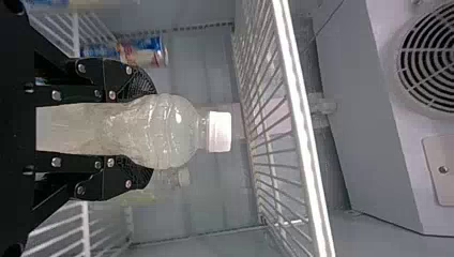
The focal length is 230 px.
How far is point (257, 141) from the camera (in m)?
0.523
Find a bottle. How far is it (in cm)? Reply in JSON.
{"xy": [153, 130], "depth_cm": 14.5}
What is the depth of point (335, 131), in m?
0.515
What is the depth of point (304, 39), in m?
0.568
